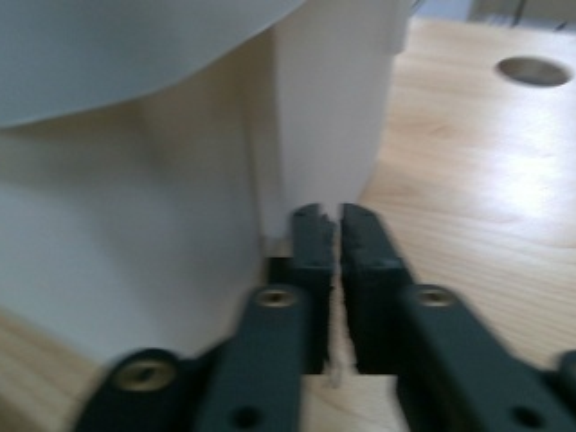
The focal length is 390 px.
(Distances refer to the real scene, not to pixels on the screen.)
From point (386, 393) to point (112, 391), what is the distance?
0.324ft

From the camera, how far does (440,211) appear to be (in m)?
0.18

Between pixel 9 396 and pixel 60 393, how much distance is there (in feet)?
0.06

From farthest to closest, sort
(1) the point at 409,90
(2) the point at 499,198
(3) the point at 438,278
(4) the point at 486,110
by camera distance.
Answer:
(1) the point at 409,90, (4) the point at 486,110, (2) the point at 499,198, (3) the point at 438,278

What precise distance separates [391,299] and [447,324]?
0.01 m

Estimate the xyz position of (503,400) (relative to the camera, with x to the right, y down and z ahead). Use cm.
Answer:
(2.7, 2.3, 4.8)

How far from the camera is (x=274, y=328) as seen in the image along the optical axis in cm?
6.3

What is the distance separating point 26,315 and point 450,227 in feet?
0.59

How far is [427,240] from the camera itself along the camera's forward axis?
17.2 centimetres

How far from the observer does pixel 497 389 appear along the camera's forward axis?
0.163 feet

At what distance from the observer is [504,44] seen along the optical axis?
0.32 meters

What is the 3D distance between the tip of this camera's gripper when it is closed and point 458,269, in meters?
0.08

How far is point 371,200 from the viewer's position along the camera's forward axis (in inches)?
7.59

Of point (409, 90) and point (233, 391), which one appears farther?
point (409, 90)

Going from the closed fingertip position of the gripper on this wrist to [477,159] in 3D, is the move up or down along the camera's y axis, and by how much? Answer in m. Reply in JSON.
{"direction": "up", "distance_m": 0.038}

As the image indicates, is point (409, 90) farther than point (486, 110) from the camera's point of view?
Yes

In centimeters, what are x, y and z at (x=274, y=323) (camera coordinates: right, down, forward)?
(-0.2, 1.8, 6.4)

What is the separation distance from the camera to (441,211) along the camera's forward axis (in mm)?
184

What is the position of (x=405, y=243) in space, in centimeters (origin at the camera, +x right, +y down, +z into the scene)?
(5.2, 1.2, 17.2)

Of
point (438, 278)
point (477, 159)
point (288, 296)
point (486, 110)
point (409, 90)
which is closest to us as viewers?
point (288, 296)

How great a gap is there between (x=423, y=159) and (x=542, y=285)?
0.09 metres

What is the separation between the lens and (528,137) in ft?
0.73

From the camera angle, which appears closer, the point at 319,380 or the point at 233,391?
the point at 233,391

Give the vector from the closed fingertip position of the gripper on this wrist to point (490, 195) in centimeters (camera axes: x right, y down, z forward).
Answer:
(8.8, -1.7, 7.8)

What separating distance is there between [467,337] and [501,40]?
0.34 m

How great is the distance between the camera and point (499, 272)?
158mm

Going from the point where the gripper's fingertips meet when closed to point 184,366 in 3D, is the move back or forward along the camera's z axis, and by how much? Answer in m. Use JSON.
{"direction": "back", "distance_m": 0.052}
